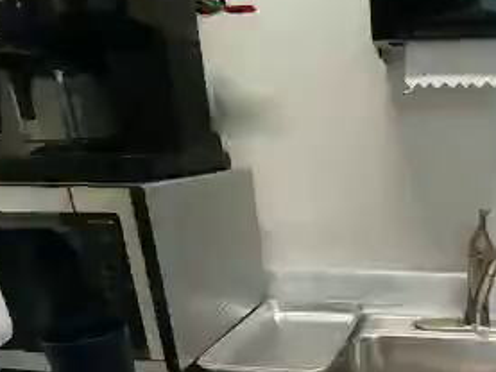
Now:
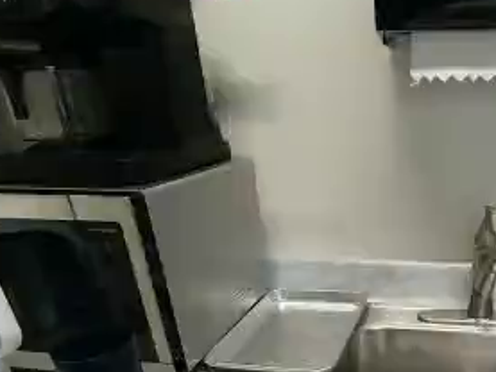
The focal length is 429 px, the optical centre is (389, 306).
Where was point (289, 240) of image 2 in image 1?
[286, 251]
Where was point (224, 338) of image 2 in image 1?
[219, 342]
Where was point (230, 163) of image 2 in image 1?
[229, 171]
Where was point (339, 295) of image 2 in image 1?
[335, 306]
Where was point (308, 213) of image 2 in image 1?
[306, 224]
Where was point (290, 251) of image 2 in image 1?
[287, 262]
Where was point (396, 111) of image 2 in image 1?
[392, 124]
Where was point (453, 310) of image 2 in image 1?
[450, 318]
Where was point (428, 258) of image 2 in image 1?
[424, 268]
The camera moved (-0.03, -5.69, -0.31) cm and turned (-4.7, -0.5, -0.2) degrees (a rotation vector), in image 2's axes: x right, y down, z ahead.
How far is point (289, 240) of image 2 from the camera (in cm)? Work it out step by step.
In image 1: (286, 251)
Lens distortion: small
Without the rotation = (286, 251) rotated by (4.7, 0.5, 0.2) degrees = (289, 215)
Disparity in y = 215 − 240 = -25 px
Pixels from centre = 215 − 306 = -91 px
Depth = (focal length × move down − pixels from centre × move ahead) ÷ disparity = (429 × (-5.69) − (-91) × (-0.31)) ÷ (-25) = (-2441.01 − 28.21) ÷ (-25) = -2469.22 ÷ (-25) = 98.8 cm
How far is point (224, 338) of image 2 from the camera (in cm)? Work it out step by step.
In image 1: (219, 342)
Lens distortion: small
Without the rotation = (219, 342) rotated by (4.7, 0.5, 0.2) degrees = (224, 306)
Disparity in y = 306 − 338 = -32 px
Pixels from centre = 306 − 306 = 0 px
Depth = (focal length × move down − pixels from centre × move ahead) ÷ disparity = (429 × (-5.69) − 0 × (-0.31)) ÷ (-32) = (-2441.01 − 0) ÷ (-32) = -2441.01 ÷ (-32) = 76.3 cm
